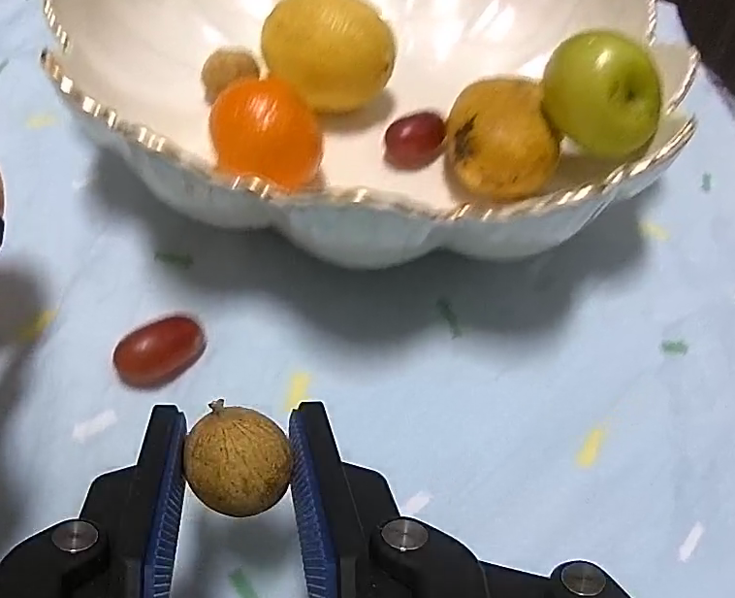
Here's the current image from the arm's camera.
Q1. Work out which of pixel (455,164) and pixel (254,424) is closer to the camera.
A1. The nearer one is pixel (254,424).

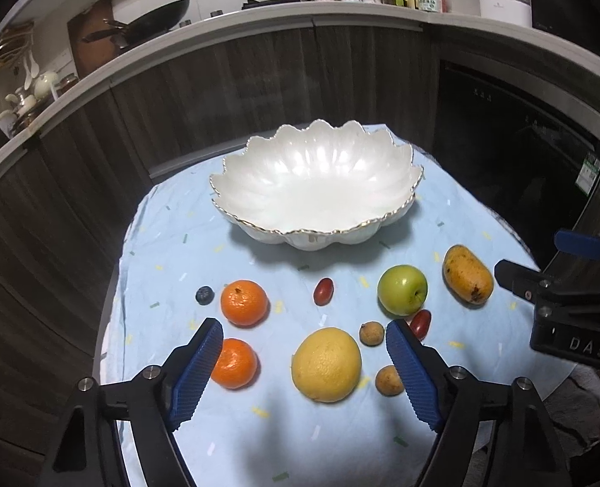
Q2. Work out which of pixel (226,211) and pixel (159,208) is closer to the camera.
A2. The nearer one is pixel (226,211).

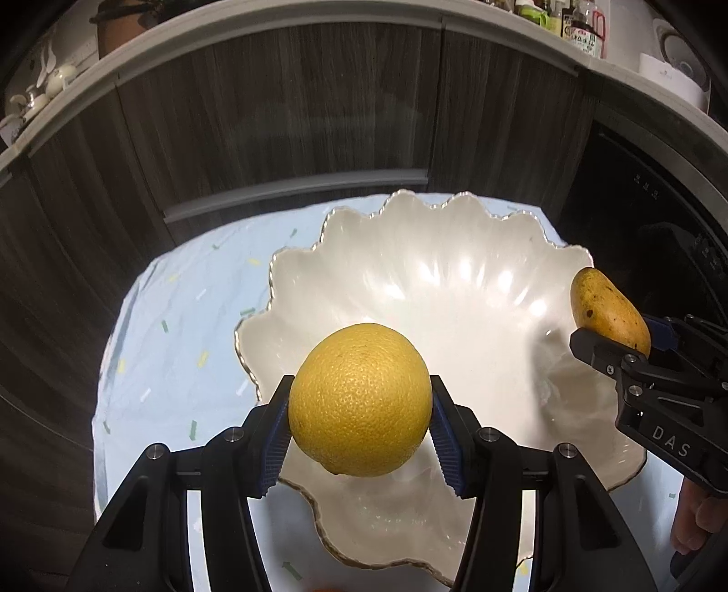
Q3. Work out which of pixel (187,316) and pixel (224,370) is closer to the camera.
A3. The nearer one is pixel (224,370).

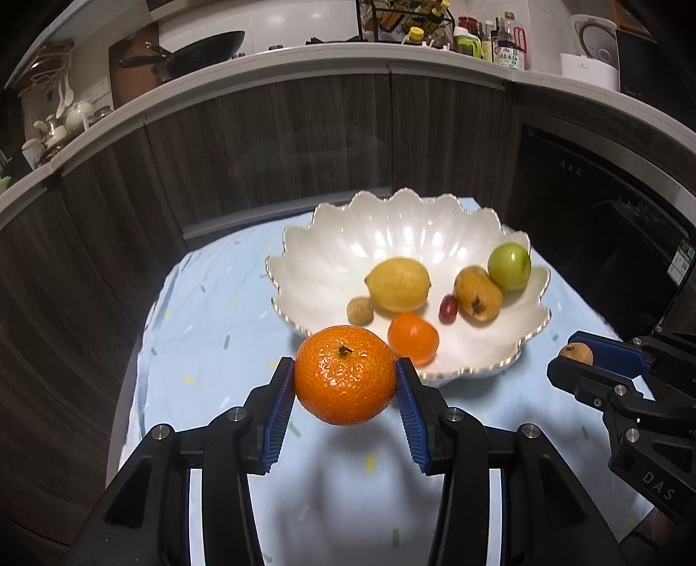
Q4. Work out which of pixel (368,347) and pixel (382,255) is closer to the camera.
A4. The nearer one is pixel (368,347).

